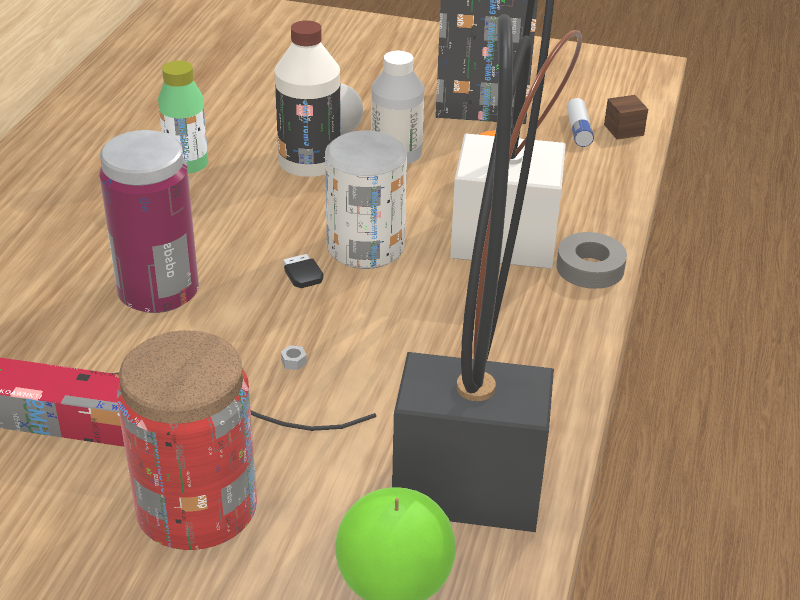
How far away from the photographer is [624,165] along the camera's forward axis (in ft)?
4.339

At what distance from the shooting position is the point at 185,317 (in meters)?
1.108

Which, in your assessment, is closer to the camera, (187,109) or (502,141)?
(502,141)

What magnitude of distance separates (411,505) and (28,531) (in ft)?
0.948

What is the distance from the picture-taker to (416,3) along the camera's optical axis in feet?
11.299

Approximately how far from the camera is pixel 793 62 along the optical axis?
3.215 metres

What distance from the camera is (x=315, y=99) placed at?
4.062ft

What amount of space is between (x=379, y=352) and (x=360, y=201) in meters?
0.141

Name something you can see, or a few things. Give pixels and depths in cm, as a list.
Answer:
- bottle (306, 101): 123.8 cm
- nut (293, 357): 106.8 cm

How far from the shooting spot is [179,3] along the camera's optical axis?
1.608 metres

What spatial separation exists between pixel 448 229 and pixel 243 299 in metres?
0.221

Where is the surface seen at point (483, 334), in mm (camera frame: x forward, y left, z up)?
(831, -55, -23)

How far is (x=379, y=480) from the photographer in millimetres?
958

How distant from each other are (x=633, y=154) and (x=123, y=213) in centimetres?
57.2

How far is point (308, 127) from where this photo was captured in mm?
1256

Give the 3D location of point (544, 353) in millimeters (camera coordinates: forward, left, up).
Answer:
(1079, -125, -46)

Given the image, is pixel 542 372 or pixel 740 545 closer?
pixel 542 372

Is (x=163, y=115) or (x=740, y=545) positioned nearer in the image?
(x=163, y=115)
